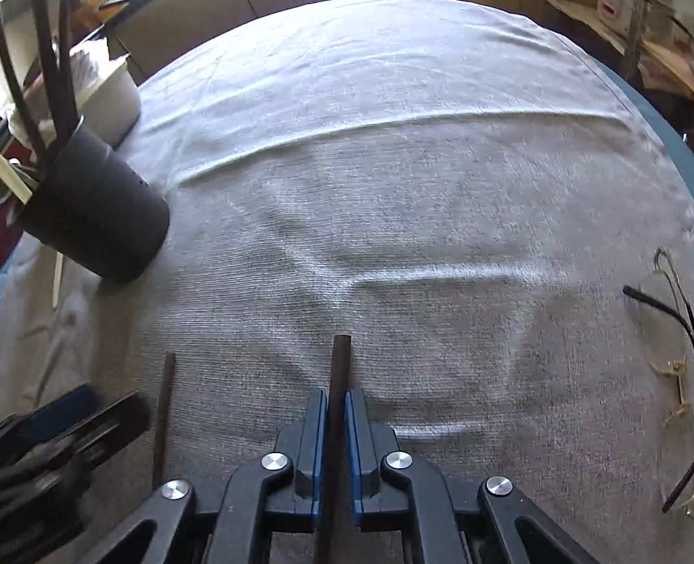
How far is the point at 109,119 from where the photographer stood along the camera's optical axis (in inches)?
10.85

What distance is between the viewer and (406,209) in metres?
0.162

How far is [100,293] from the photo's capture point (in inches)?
7.81

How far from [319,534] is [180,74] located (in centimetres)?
53.6

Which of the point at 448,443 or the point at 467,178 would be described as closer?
the point at 448,443

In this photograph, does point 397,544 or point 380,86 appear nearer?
point 397,544

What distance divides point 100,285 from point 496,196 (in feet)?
0.922

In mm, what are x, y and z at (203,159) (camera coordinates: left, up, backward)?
(111, 100, -225)

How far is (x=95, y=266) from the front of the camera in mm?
168

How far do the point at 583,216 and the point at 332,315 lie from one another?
145 millimetres

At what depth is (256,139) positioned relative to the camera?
218 mm

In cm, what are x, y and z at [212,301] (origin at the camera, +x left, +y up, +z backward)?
(7.4, -1.0, -16.6)

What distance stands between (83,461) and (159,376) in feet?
0.254

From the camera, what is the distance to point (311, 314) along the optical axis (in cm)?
14.9

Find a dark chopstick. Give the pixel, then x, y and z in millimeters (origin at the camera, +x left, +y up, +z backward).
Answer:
(339, 359), at (3, -33, -136)

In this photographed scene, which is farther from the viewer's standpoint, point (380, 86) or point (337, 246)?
point (380, 86)

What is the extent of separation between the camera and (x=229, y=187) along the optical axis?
0.661 ft

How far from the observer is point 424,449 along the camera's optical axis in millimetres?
114
